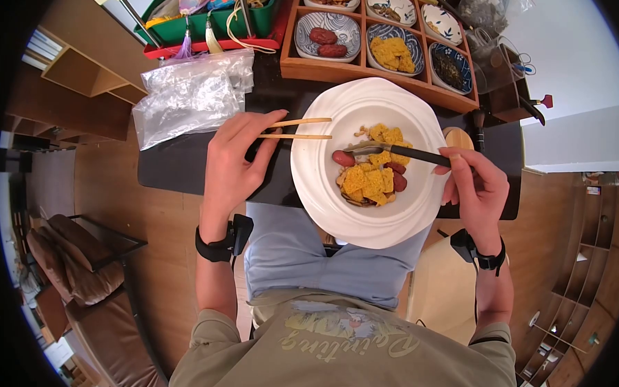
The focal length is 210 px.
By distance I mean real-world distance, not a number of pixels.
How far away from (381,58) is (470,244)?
1.050 feet

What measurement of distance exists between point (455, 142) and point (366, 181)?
0.583 feet

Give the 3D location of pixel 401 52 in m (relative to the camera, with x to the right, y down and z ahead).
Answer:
(0.142, -0.221, 0.256)

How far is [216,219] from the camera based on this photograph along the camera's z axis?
253 millimetres

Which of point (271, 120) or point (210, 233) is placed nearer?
point (271, 120)

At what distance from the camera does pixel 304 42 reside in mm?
257

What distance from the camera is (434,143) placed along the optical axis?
0.254 metres

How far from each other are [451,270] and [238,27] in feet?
2.826

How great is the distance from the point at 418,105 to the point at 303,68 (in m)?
0.164

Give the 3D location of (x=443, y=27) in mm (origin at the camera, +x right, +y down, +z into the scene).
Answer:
(266, -333, 265)

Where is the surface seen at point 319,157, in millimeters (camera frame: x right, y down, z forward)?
(11, -42, 249)

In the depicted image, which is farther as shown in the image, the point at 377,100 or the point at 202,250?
the point at 202,250

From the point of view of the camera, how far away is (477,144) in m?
0.299

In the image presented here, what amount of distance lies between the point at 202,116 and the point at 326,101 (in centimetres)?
17.8

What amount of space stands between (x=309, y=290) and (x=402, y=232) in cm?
26.2

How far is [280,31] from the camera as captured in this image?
10.11 inches

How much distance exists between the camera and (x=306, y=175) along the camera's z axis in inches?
9.80

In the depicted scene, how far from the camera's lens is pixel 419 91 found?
0.828 ft

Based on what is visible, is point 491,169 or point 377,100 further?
point 377,100

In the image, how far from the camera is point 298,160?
0.246 meters

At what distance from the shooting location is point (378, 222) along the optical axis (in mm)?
257
